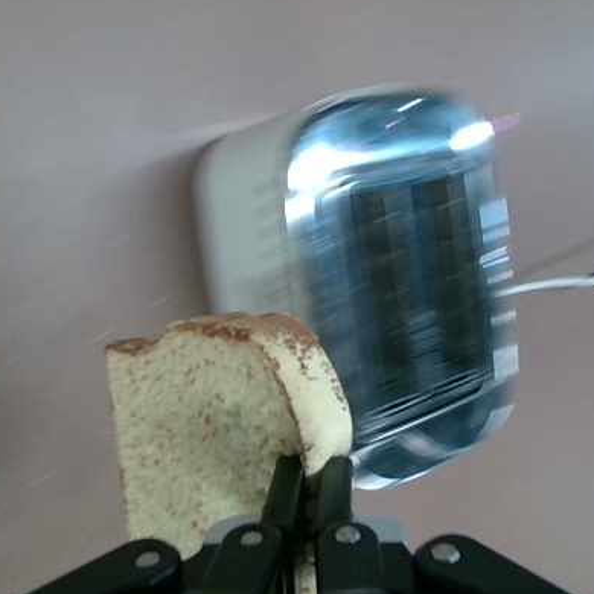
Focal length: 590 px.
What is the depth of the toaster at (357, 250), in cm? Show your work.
Physical span ≈ 24.2 cm
Edge pixels: (330, 98), (399, 482)
Span in the image = √((399 − 330)² + (482 − 98)²) = 390 px
Depth = focal length × physical span / span in the image = 590 × 24.2 / 390 = 36.6 cm
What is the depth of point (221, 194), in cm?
42.4
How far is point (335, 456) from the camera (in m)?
0.156
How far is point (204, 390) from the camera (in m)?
0.172
